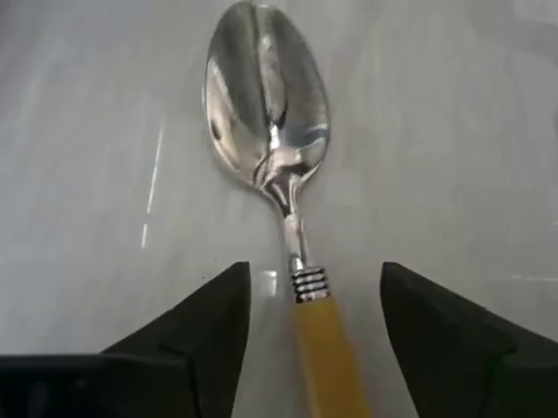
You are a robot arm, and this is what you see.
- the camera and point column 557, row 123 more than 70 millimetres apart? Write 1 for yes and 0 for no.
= 1
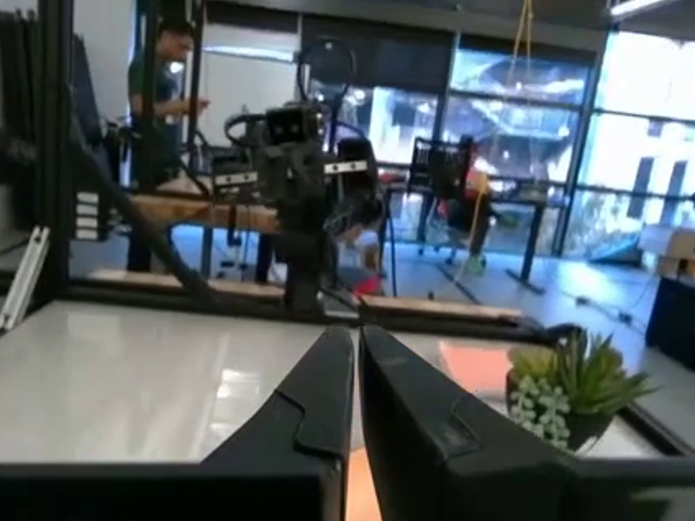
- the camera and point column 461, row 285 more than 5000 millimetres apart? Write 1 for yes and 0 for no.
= 0
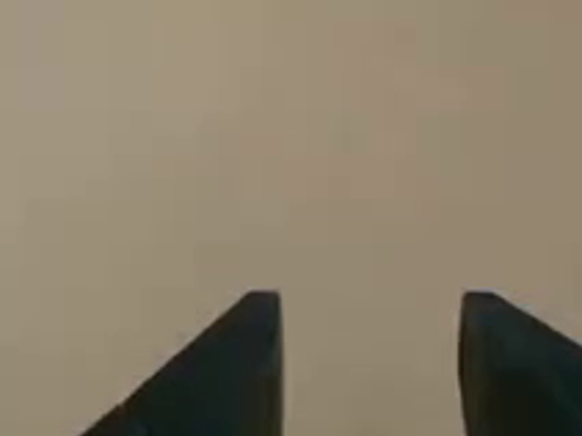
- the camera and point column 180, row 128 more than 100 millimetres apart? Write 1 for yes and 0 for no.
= 1
